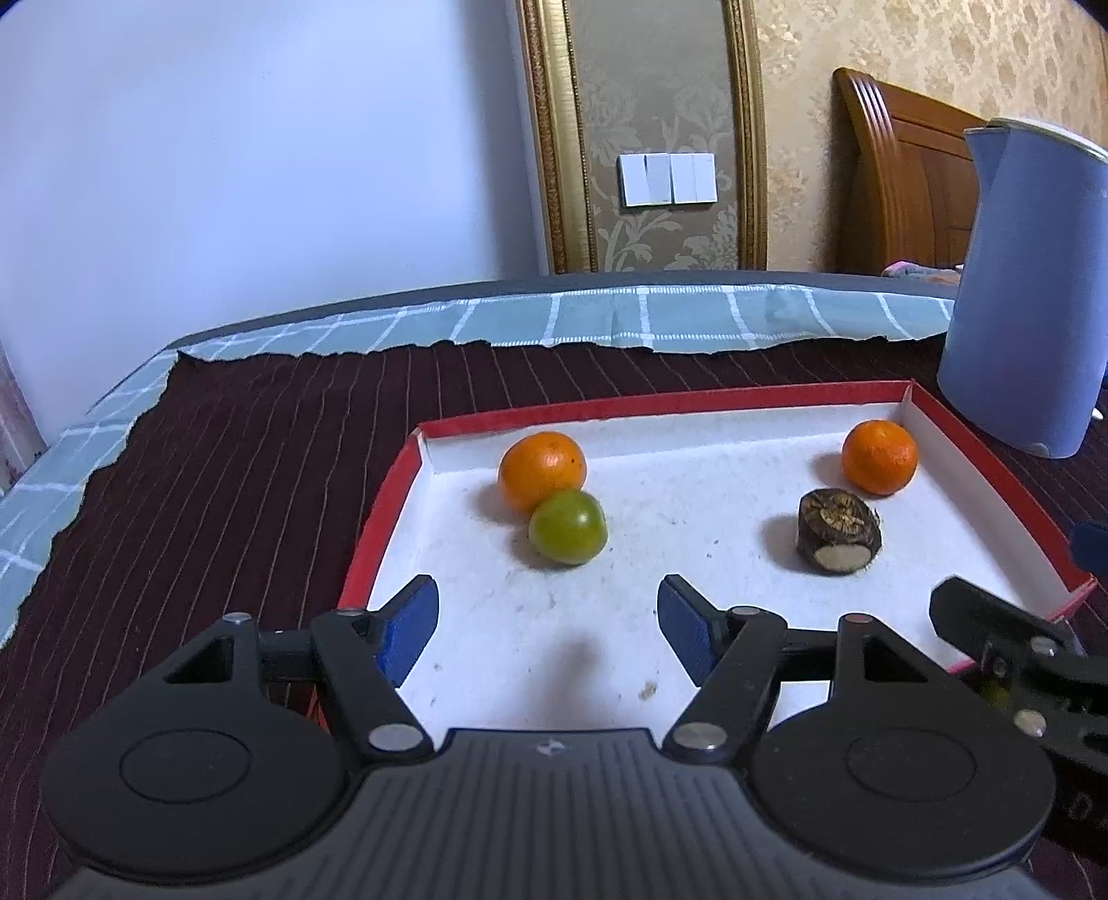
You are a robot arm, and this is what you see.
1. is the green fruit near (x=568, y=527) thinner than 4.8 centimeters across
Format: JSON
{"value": true}
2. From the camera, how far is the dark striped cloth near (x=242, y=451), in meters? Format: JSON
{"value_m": 0.355}
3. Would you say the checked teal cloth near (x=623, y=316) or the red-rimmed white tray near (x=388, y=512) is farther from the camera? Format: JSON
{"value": "checked teal cloth"}
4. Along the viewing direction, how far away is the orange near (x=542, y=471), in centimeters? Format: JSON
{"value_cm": 23.7}
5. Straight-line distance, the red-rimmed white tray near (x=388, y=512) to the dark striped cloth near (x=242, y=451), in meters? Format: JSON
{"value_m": 0.204}
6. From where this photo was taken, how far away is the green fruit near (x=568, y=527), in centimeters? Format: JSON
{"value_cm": 21.8}
